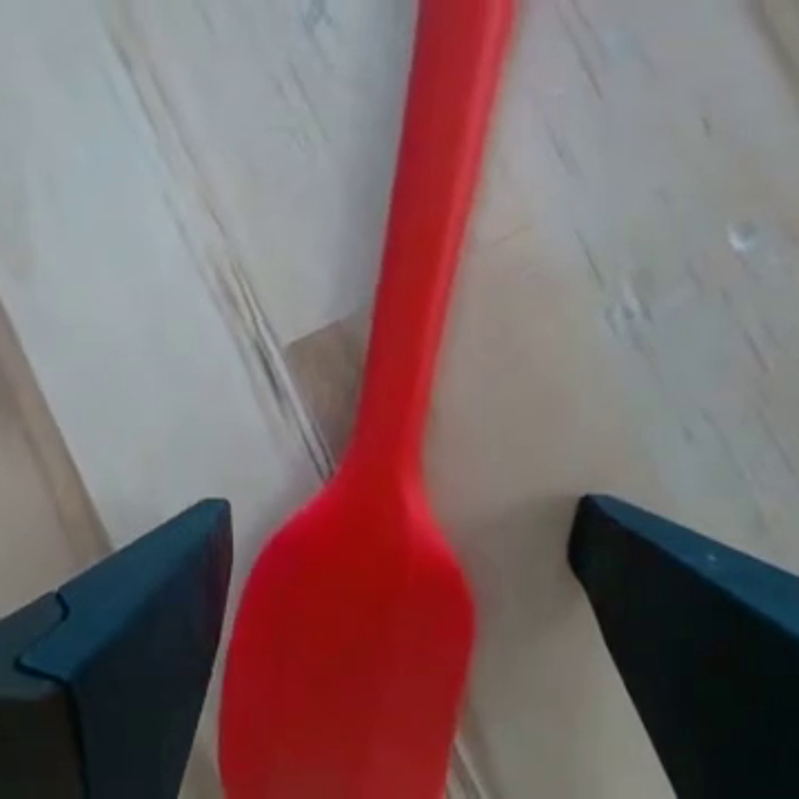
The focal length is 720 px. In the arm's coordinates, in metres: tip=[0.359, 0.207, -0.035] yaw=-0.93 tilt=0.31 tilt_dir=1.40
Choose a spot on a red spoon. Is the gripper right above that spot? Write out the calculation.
Red spoon: pixel (373, 553)
Where the gripper would land: (423, 522)
Error right in the picture ≈ -0.006 m
Error up in the picture ≈ -0.003 m
Picture right, in the arm's axes = (cos(yaw), sin(yaw)) = (cos(-0.93), sin(-0.93)) = (0.598, -0.802)
Picture up, in the arm's axes = (-sin(yaw), cos(yaw)) = (0.802, 0.598)
Move = error right × picture right + error up × picture up = -0.006 × (0.598, -0.802) + (-0.003) × (0.802, 0.598) = (-0.006, 0.003) m
New position = tip + move = (0.359, 0.207) + (-0.006, 0.003) = (0.353, 0.210) m
Length of the move = √((-0.006)² + 0.003²) = 0.007 m
Lined up (within 0.02 m)? 0.007 < 0.02, so yes
